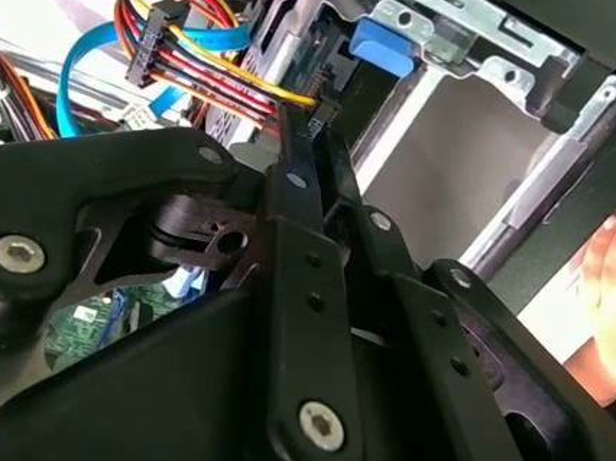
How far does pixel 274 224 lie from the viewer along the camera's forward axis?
0.099 metres

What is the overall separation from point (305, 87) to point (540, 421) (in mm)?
103

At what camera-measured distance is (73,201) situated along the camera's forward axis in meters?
0.081

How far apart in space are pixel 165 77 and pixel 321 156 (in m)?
0.047

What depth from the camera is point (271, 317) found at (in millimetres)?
79

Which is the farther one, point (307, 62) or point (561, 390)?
point (307, 62)

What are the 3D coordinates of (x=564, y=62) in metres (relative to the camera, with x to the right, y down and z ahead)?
(0.066, -0.043, 0.150)

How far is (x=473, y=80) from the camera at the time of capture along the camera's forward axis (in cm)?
24.6

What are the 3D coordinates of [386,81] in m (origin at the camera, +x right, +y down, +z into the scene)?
(0.022, -0.042, 0.160)

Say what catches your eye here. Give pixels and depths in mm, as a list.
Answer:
- blue block (386, 44): 144 mm

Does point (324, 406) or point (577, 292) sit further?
point (577, 292)

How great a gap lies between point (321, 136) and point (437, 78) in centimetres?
3.6

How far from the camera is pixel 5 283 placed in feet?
0.212

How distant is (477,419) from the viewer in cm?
7.9

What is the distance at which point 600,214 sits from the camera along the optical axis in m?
0.172

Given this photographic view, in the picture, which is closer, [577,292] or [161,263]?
[161,263]

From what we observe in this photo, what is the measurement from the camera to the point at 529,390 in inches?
4.11

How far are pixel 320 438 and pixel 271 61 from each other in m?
0.122
